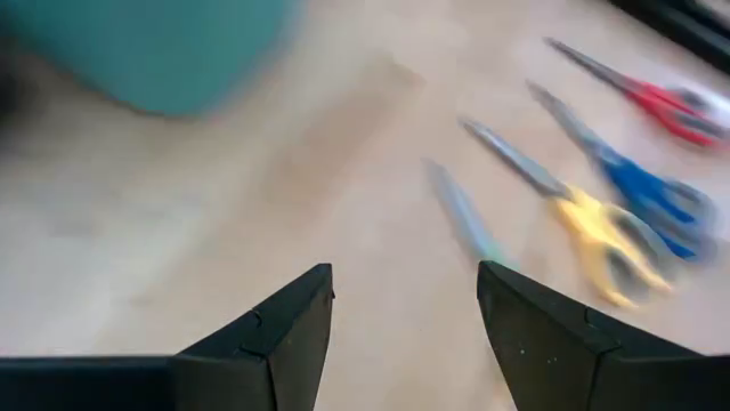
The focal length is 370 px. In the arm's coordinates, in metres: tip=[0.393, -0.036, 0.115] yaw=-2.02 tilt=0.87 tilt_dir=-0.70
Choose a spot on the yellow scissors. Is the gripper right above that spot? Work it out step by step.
Yellow scissors: pixel (622, 250)
Spot straight below the gripper: (329, 336)
Gap right in the image ≈ 0.221 m
Gap up in the image ≈ 0.069 m
Image right, in the arm's axes = (cos(yaw), sin(yaw)) = (cos(-2.02), sin(-2.02)) = (-0.434, -0.901)
Image up, in the arm's axes = (-sin(yaw), cos(yaw)) = (0.901, -0.434)
Move = gap right × image right + gap up × image up = 0.221 × (-0.434, -0.901) + 0.069 × (0.901, -0.434) = (-0.034, -0.229) m
New position = tip + move = (0.393, -0.036) + (-0.034, -0.229) = (0.359, -0.265) m
Distance to move = √((-0.034)² + (-0.229)²) = 0.232 m
Lined up (within 0.02 m)? 0.232 ≥ 0.02, so no
